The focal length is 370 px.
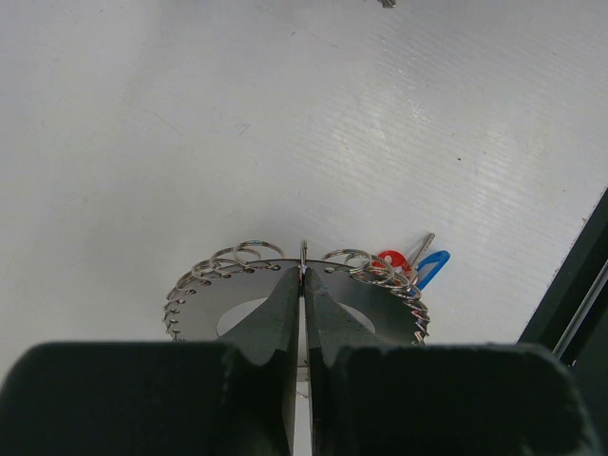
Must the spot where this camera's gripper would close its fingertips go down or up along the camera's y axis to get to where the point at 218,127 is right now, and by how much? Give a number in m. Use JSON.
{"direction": "up", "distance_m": 0.086}

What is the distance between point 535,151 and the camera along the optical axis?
0.769 feet

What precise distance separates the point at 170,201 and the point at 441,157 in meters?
0.178

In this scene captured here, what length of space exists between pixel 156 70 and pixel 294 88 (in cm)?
9.1

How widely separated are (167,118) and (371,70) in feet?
0.441

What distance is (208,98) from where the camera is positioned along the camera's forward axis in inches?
9.41

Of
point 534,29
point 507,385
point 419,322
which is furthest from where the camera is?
point 534,29

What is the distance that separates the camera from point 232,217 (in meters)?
0.245

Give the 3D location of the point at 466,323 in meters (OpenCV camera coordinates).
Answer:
(0.107, 0.059, 0.246)

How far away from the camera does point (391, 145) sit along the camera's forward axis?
23.7cm

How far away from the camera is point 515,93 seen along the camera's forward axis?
0.232 meters

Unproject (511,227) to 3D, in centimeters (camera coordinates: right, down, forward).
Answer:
(13.3, -0.4, 23.9)

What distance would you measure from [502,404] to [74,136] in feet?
0.930

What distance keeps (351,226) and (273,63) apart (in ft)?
0.378

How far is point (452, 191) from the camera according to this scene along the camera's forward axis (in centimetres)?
23.8

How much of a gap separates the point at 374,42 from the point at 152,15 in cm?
14.3

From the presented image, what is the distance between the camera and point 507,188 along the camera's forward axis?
237mm

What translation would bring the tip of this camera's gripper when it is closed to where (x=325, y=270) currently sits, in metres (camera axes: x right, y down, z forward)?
(0.010, -0.001, 0.019)

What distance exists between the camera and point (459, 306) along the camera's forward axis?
0.245m

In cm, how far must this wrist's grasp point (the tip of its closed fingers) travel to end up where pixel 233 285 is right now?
4.4

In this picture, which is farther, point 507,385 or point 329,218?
point 329,218

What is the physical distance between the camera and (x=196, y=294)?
7.20 inches

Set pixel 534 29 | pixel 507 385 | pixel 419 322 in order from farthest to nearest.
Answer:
pixel 534 29 → pixel 419 322 → pixel 507 385

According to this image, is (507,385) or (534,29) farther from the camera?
(534,29)

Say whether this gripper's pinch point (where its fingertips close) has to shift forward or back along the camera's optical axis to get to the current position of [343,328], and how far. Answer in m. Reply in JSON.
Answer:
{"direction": "back", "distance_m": 0.062}

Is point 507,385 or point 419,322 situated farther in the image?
point 419,322

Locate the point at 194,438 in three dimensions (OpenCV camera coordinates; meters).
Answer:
(-0.009, 0.016, 0.029)
